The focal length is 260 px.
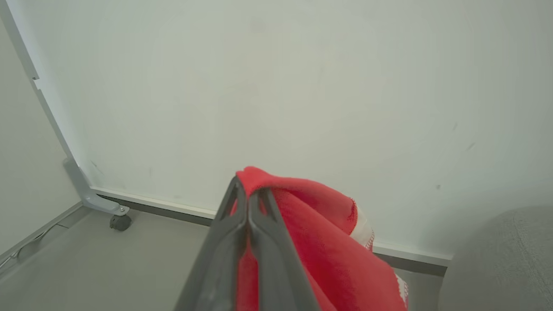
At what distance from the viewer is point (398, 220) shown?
0.577 m

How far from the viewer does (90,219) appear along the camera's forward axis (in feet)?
2.914

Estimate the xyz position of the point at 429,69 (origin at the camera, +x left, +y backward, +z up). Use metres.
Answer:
(-0.244, -0.436, 0.137)

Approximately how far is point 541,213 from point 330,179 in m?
0.337

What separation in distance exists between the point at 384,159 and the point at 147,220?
0.788 m

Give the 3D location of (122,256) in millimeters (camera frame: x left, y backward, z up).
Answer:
(473, -733, -311)

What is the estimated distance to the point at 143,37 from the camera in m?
0.585

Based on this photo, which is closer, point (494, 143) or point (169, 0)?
point (494, 143)

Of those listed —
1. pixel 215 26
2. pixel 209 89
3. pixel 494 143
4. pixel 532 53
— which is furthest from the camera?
pixel 209 89

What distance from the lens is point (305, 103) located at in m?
0.530

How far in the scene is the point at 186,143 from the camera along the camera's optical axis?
689 mm

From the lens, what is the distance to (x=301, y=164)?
0.597m

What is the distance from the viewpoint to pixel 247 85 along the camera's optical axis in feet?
1.820

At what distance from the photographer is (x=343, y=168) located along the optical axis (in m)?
0.565

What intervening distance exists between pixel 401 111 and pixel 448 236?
11.76 inches

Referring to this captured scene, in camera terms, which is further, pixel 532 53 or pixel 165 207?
pixel 165 207

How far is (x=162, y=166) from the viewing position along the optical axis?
0.769 metres

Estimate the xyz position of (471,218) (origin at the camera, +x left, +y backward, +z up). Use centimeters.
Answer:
(-38.7, -51.9, -12.5)

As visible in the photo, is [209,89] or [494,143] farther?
[209,89]

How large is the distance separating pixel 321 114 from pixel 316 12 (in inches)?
6.93

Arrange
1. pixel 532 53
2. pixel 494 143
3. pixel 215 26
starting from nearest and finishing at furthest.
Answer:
pixel 532 53
pixel 494 143
pixel 215 26

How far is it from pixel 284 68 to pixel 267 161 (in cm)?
21.7

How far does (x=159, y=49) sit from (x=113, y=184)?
59.0cm
